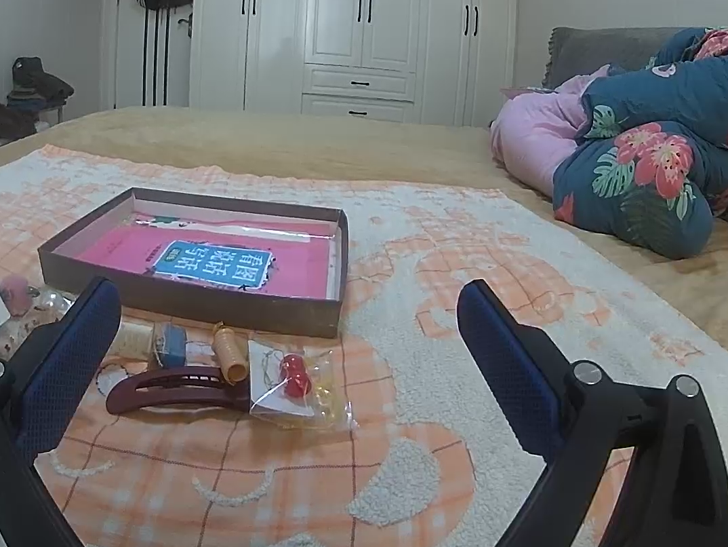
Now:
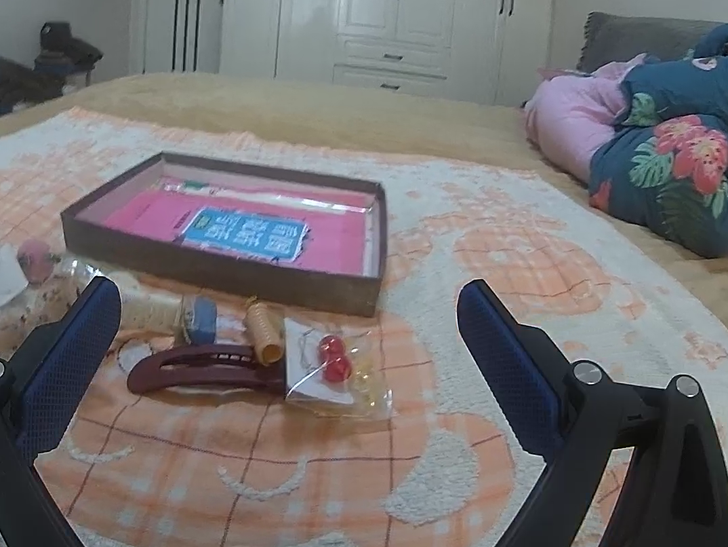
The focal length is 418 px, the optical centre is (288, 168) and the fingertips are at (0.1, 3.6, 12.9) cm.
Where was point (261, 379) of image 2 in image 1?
[229, 397]
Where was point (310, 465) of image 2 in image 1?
[276, 473]
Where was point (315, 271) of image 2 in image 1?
[280, 296]
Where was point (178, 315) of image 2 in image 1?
[151, 342]
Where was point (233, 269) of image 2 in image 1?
[202, 298]
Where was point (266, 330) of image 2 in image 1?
[231, 353]
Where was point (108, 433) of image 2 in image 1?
[89, 450]
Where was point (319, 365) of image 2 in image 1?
[280, 382]
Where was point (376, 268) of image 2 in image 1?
[338, 292]
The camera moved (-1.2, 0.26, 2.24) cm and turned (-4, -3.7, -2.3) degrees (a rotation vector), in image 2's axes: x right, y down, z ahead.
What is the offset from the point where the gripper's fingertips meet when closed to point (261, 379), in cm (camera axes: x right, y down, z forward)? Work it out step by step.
Match in image 1: (229, 397)
Lens distortion: too large to triangulate
Estimated depth ≈ 22.6 cm
Right of the camera ≈ -1.6 cm
Down from the camera ≈ 12.6 cm
Offset = (right, down, depth) - fingertips = (-1.6, 12.6, 22.6) - (0.1, 3.6, 12.9) = (-1.7, 9.0, 9.7) cm
If I closed now, would that point be between the fingertips? no
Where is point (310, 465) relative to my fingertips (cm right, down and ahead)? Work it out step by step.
Match in image 1: (276, 473)
Lens distortion: too large to triangulate
Estimated depth ≈ 17.7 cm
Right of the camera ≈ 1.1 cm
Down from the camera ≈ 15.5 cm
Offset = (right, down, depth) - fingertips = (1.1, 15.5, 17.7) - (0.1, 3.6, 12.9) = (1.0, 11.9, 4.8) cm
If I closed now, would that point be between the fingertips? no
